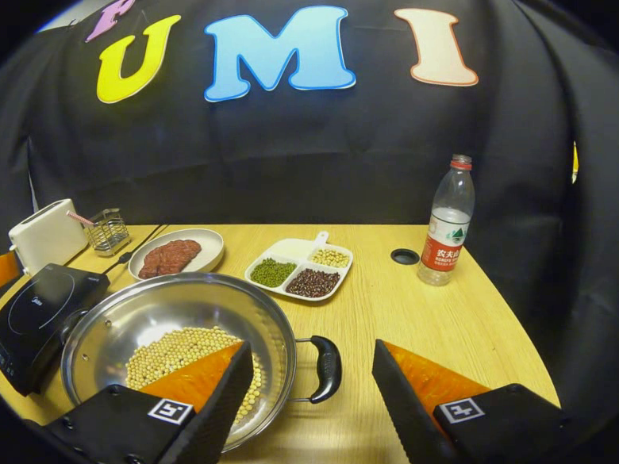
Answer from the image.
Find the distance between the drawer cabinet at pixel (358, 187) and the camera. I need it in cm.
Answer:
not in view
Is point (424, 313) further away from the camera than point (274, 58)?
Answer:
nope
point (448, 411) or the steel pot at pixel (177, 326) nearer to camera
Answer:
point (448, 411)
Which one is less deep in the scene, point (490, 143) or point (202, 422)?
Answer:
point (202, 422)
